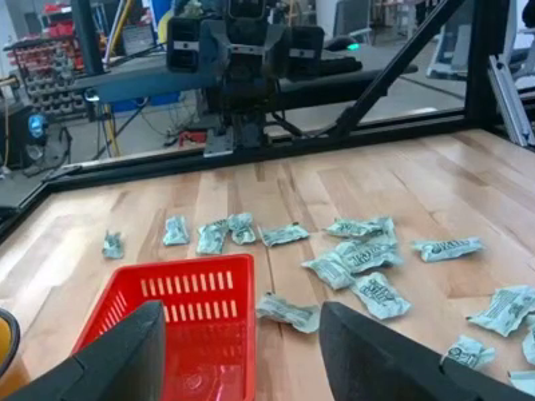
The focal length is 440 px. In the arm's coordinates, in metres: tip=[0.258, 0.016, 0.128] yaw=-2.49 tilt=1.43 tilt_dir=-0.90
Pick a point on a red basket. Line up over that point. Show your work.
Red basket: pixel (217, 345)
Where the gripper would land: below the picture
Offset right in the picture ≈ -0.021 m
Offset up in the picture ≈ 0.119 m
Picture right, in the arm's axes = (cos(yaw), sin(yaw)) = (cos(-2.49), sin(-2.49)) = (-0.795, -0.606)
Picture up, in the arm's axes = (-sin(yaw), cos(yaw)) = (0.606, -0.795)
Move = offset right · picture right + offset up · picture up = -0.021 · (-0.795, -0.606) + 0.119 · (0.606, -0.795) = (0.089, -0.082) m
New position = tip + move = (0.258, 0.016) + (0.089, -0.082) = (0.347, -0.066) m
Distance to move = √(0.089² + (-0.082)²) = 0.121 m
Lined up before the move (within 0.02 m)? 0.121 ≥ 0.02, so no
